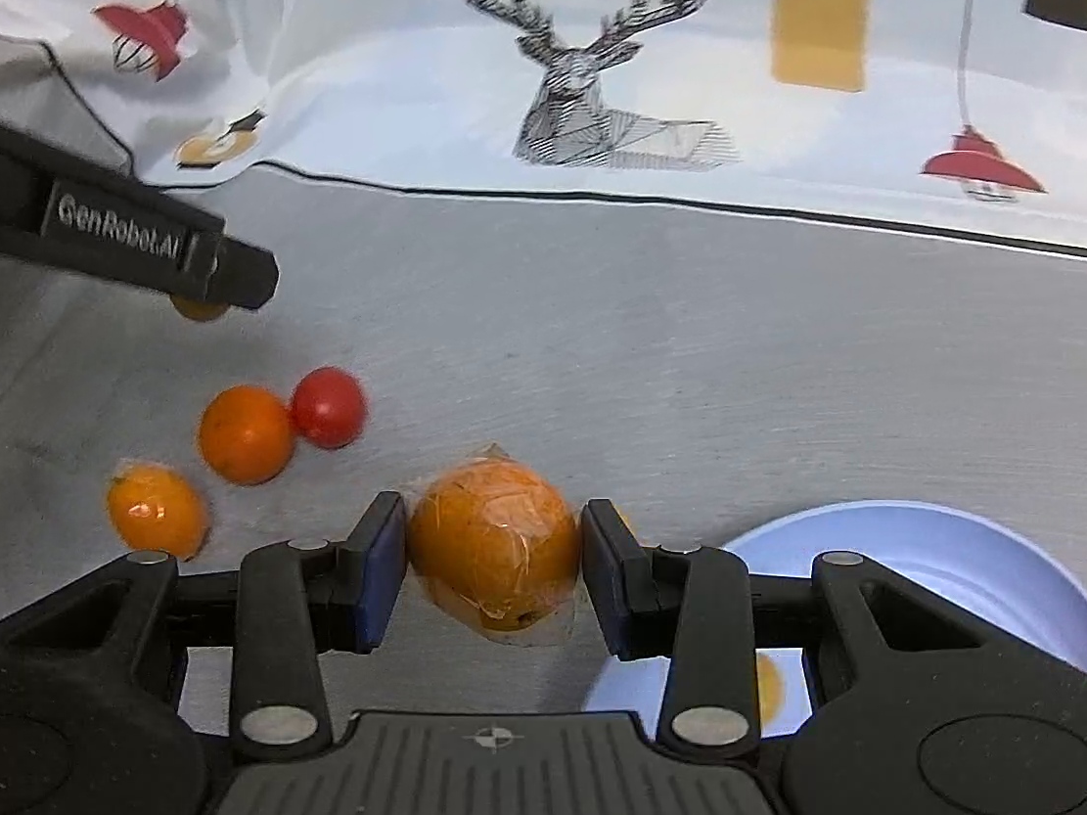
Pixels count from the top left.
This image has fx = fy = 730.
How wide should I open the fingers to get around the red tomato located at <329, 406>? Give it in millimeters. about 31 millimeters
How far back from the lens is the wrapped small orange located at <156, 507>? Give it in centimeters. about 24.0 centimeters
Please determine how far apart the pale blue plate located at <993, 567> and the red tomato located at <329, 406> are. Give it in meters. about 0.254 meters
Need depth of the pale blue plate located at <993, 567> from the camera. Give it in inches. about 7.8 inches
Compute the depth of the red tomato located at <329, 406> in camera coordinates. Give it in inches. about 11.0 inches
